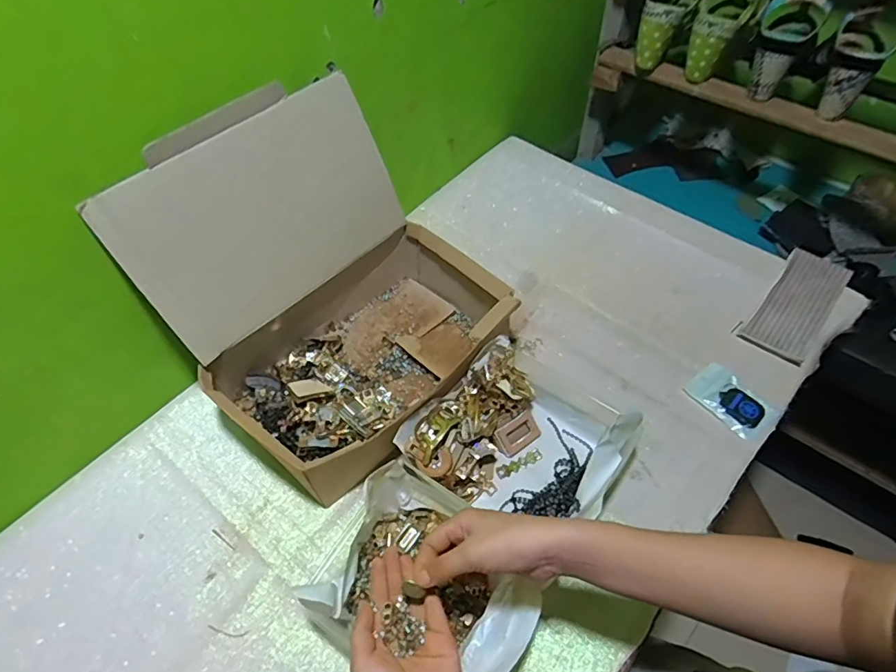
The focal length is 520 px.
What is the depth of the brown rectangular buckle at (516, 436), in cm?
62.4
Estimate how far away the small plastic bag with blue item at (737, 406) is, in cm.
65.0
